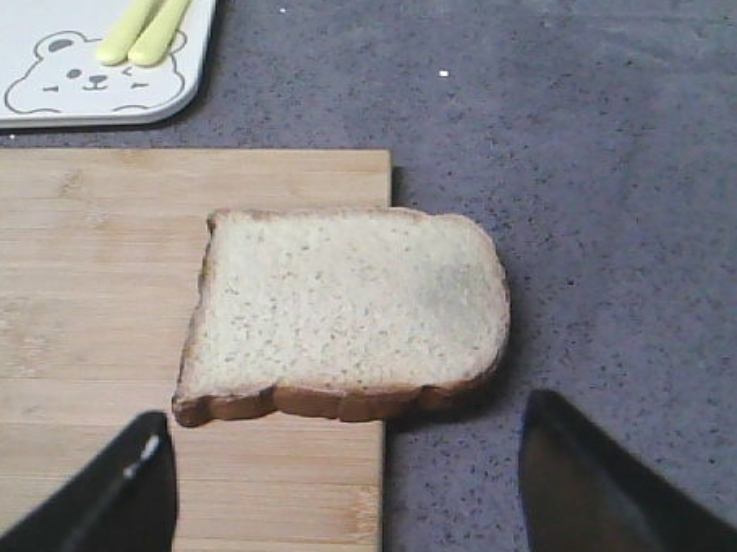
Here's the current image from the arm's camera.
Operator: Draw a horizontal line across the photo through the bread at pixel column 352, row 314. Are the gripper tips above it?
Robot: No.
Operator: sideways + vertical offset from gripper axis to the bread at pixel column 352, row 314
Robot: In the end effector's frame, pointing the fingers straight at the bread at pixel column 352, row 314 calls for a shift of 0.1 cm to the right and 7.7 cm down.
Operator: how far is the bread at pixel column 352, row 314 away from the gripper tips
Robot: About 22.4 cm.
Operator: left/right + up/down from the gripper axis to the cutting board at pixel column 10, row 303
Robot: You'd move 15.8 cm to the left and 8.7 cm down.
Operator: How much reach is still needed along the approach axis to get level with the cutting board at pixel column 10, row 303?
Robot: Roughly 24.2 cm ahead of the tips.
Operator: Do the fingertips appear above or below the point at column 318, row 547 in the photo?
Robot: In the photo, the fingertips are above the point at column 318, row 547.
